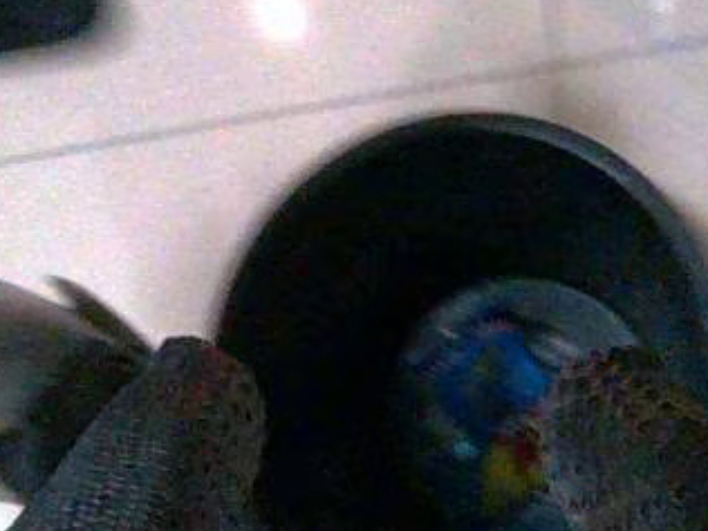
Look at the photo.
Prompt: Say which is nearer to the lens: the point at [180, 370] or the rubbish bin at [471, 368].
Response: The point at [180, 370].

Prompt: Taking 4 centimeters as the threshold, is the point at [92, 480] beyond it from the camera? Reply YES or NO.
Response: YES.

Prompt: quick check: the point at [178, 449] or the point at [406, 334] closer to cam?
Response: The point at [178, 449].

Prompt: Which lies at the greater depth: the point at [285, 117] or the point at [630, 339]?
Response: The point at [285, 117].

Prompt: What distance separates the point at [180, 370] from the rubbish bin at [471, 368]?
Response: Around 56.7 centimeters.

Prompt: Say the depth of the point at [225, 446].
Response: Around 8.5 centimeters.

